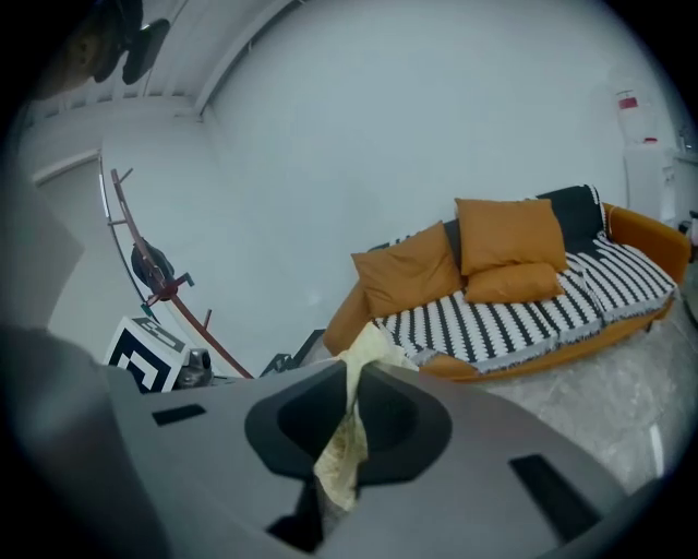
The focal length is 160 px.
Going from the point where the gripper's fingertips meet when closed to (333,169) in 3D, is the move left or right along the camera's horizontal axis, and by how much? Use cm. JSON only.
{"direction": "left", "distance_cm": 10.4}

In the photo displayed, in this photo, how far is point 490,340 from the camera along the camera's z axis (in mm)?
428

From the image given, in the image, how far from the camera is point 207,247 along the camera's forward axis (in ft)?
3.114

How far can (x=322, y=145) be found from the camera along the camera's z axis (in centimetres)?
83.2

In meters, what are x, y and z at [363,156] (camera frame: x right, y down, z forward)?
(0.068, -0.697, 0.796)

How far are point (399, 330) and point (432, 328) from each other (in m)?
0.138

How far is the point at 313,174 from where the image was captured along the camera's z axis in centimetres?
93.6

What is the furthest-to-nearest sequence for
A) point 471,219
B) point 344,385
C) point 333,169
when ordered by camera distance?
point 333,169
point 471,219
point 344,385

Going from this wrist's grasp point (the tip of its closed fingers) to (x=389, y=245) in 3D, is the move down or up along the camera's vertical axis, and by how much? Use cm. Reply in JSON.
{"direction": "up", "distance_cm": 26.8}

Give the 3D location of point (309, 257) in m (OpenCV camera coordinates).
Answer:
(-0.328, -0.186, 1.247)

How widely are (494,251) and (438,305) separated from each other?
32.6cm

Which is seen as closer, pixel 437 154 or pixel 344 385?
pixel 344 385

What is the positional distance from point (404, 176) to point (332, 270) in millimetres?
788

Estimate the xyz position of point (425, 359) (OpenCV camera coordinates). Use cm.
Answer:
(26.0, 27.5, 51.7)

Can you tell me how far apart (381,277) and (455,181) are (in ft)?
2.092

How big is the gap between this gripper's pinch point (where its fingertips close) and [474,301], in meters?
0.672

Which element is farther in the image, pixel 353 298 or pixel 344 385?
pixel 353 298

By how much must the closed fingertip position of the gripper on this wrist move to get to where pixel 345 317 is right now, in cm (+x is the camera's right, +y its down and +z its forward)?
(-2.1, 10.8, 62.0)

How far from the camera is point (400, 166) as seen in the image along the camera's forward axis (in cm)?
75.9

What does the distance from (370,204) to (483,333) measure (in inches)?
33.28

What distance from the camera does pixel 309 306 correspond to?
59.30 inches

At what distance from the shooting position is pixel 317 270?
1.279 m

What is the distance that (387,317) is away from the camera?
30.76 inches

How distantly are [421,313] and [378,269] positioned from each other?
0.291m

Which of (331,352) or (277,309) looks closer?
(331,352)

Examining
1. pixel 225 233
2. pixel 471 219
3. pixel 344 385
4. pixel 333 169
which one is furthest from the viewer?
pixel 225 233

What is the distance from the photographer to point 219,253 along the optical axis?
1.017 metres
